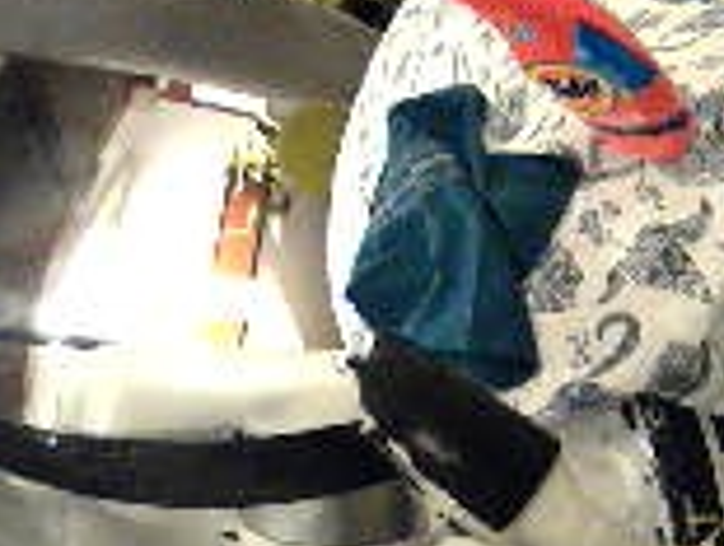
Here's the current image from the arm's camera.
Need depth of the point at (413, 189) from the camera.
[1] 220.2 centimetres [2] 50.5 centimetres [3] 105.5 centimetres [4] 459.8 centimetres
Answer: 2
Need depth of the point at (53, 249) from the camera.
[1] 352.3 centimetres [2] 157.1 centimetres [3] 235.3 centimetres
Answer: 3
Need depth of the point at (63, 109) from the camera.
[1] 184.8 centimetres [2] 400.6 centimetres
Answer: 1
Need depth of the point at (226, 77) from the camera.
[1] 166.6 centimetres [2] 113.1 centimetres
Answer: 1
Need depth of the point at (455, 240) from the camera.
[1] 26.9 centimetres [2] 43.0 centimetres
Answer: 2
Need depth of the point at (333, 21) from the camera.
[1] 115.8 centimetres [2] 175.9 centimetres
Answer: 2
